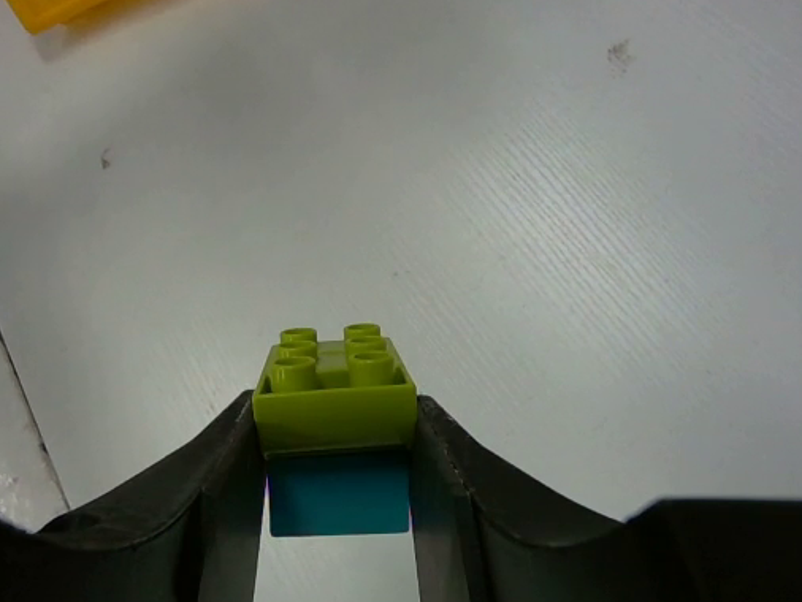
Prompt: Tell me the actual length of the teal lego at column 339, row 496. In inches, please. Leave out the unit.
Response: 1

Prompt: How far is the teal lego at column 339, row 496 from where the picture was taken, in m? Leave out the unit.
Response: 0.13

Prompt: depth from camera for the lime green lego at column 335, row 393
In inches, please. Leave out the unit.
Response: 5

